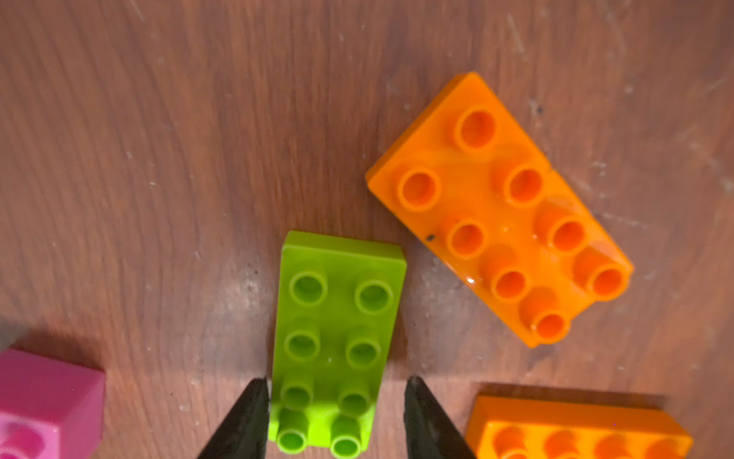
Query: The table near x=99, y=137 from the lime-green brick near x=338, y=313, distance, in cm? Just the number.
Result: 7.3
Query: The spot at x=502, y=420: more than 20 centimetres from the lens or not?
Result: No
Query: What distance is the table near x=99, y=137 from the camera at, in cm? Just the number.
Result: 7.2
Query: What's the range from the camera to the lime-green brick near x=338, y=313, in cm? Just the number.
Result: 8.3
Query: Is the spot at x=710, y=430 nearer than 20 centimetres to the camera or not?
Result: Yes
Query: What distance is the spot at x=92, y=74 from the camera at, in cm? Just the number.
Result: 6.8
